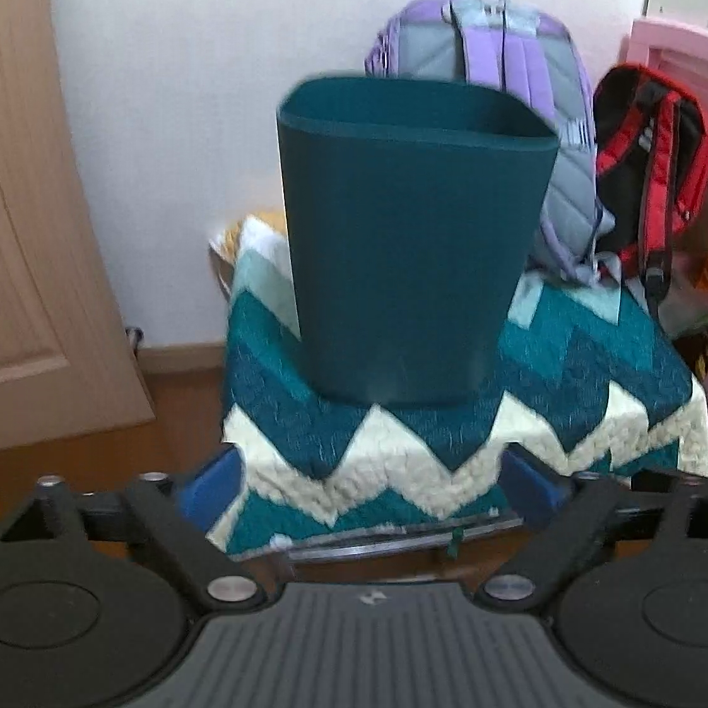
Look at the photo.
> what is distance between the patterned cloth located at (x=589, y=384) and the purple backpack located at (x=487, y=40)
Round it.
0.48 m
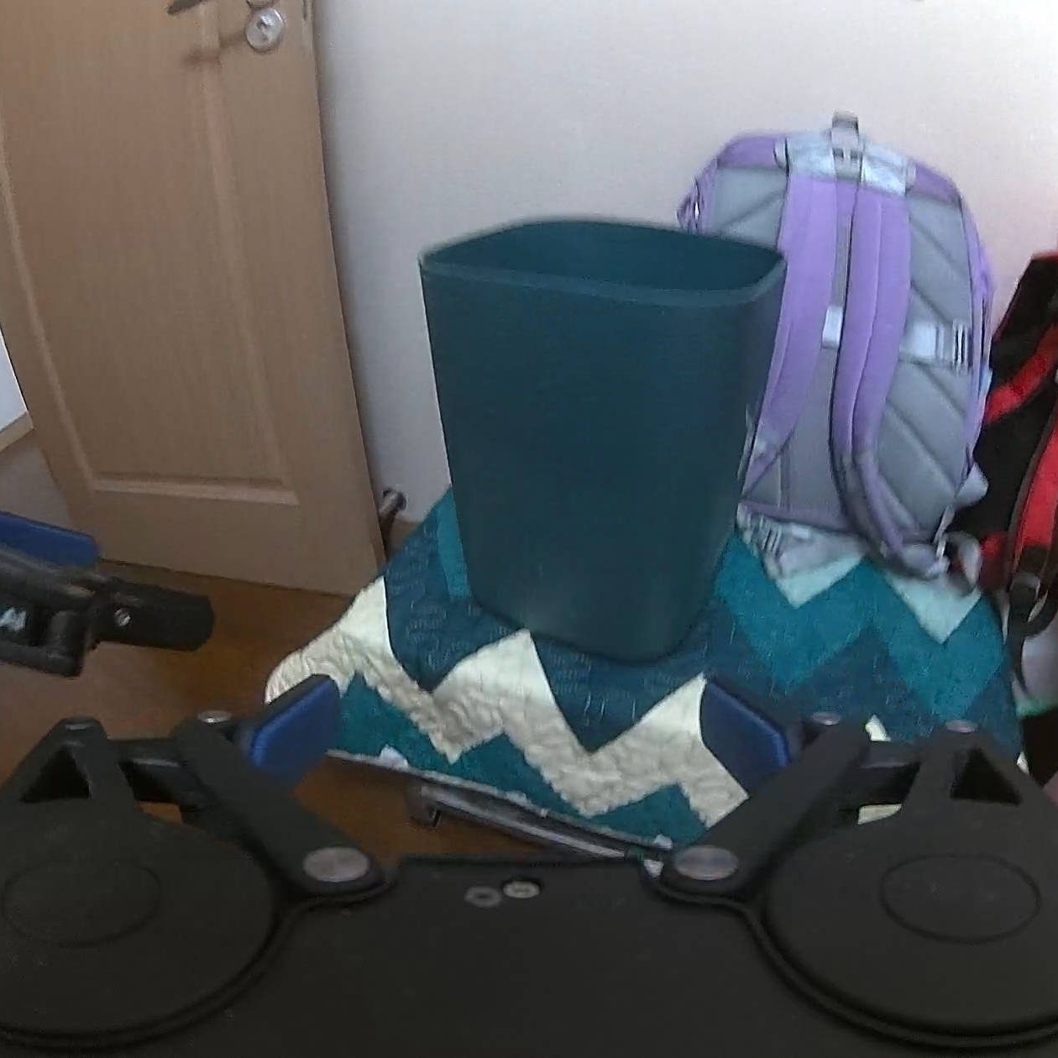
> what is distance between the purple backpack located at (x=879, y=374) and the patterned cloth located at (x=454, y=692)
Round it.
0.47 m
